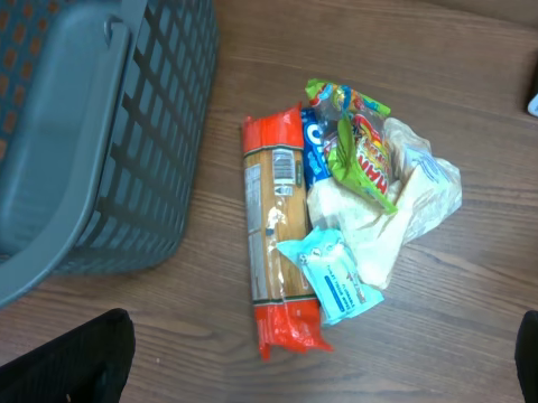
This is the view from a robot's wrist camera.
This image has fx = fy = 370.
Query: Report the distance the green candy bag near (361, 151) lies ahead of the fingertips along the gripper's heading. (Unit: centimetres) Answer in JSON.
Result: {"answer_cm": 31.0}
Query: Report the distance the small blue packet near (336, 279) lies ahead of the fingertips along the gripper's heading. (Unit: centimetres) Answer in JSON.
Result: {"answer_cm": 25.2}
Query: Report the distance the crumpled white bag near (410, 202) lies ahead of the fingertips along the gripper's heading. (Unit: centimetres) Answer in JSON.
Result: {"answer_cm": 30.6}
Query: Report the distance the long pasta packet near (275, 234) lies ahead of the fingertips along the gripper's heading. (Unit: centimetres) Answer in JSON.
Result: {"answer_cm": 28.4}
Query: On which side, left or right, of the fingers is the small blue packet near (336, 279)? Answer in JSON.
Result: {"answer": "right"}
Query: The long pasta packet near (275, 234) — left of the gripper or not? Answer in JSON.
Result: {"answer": true}
